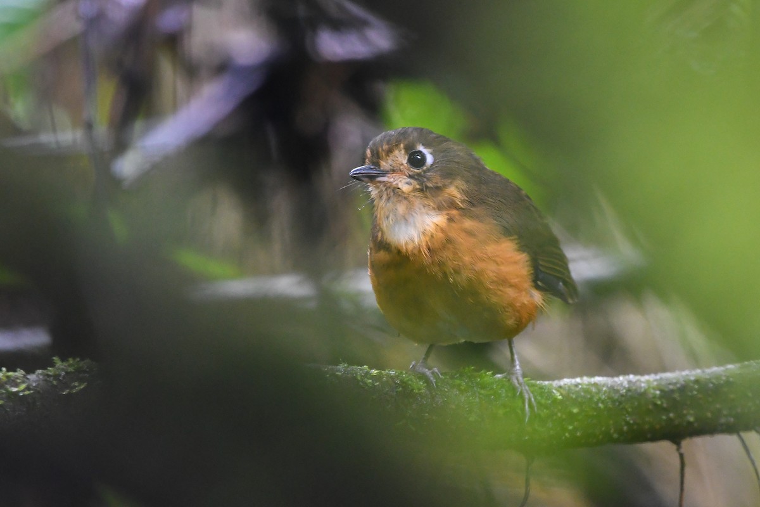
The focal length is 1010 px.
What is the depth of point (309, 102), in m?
0.44
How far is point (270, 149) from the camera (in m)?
0.44
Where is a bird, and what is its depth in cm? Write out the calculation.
Location: (456, 248)
Edge pixels: (383, 134), (536, 407)
Apparent size = √((536 - 383)² + (407 - 134)²) = 313 px
True size ≈ 9.7 cm
Distance from the camera = focal length × true size / apparent size = 1010 × 9.7 / 313 = 31.3 cm
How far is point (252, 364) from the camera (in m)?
0.17
